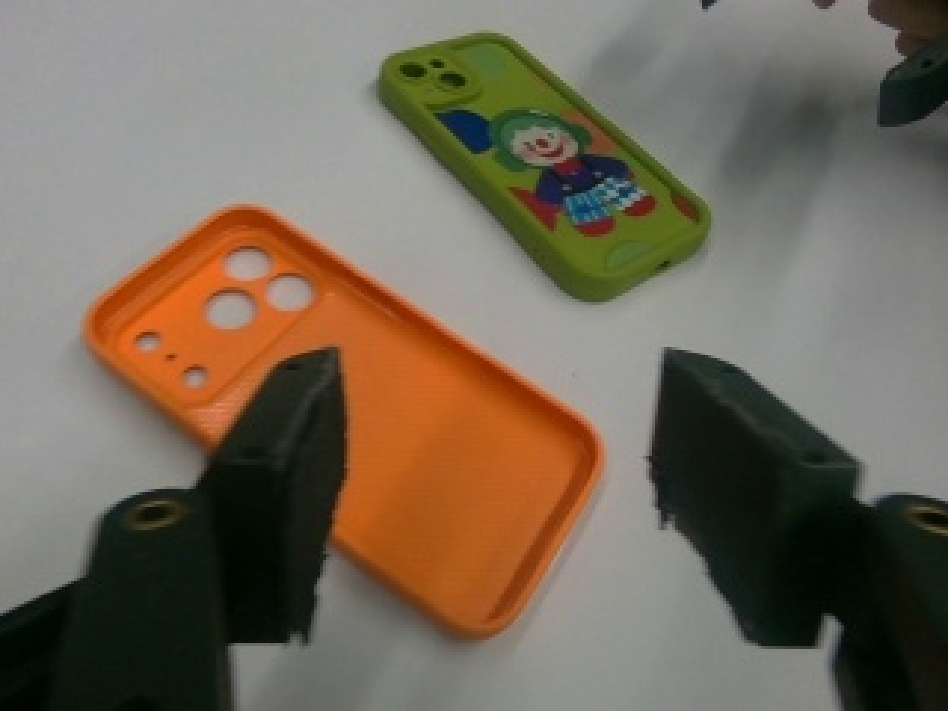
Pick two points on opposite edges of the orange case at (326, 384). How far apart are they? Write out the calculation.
Real span ≈ 15.8 cm
Edge pixels: (157, 259), (555, 553)
Apparent span = √((555 − 157)² + (553 − 259)²) = 495 px
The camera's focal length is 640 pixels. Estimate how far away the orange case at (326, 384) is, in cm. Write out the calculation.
Distance from the camera = focal length × real span ÷ apparent span = 640 × 15.8 ÷ 495 = 20.4 cm
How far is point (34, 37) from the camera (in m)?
0.284
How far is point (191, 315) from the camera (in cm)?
20.9
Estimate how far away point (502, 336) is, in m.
0.224
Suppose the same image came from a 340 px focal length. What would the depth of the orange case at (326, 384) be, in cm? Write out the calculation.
Distance from the camera = focal length × real span ÷ apparent span = 340 × 15.8 ÷ 495 = 10.9 cm
